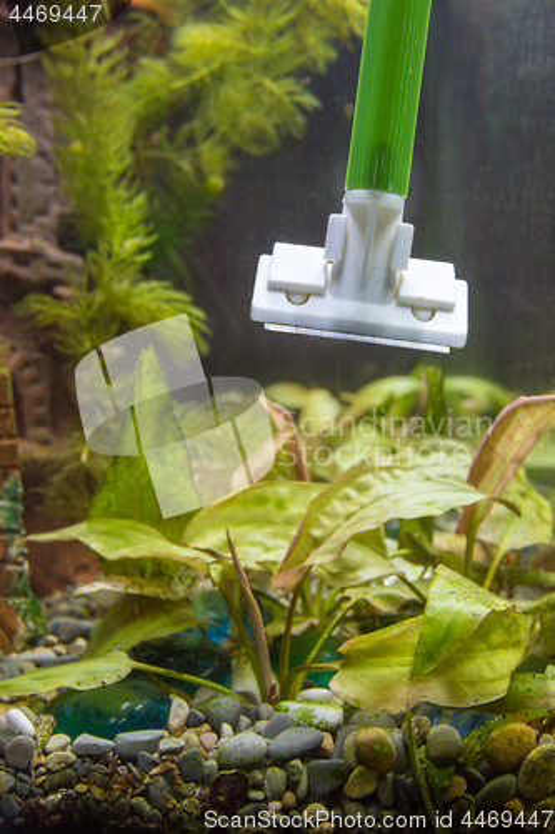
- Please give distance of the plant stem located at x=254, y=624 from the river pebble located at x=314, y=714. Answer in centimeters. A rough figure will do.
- 4 cm
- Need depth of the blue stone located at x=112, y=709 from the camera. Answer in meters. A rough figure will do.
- 0.24 m
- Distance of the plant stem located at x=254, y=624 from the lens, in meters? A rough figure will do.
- 0.26 m
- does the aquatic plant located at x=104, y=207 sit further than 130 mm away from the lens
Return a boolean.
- True
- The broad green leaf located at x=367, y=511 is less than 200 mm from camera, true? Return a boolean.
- False
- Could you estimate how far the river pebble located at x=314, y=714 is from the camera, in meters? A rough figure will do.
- 0.23 m
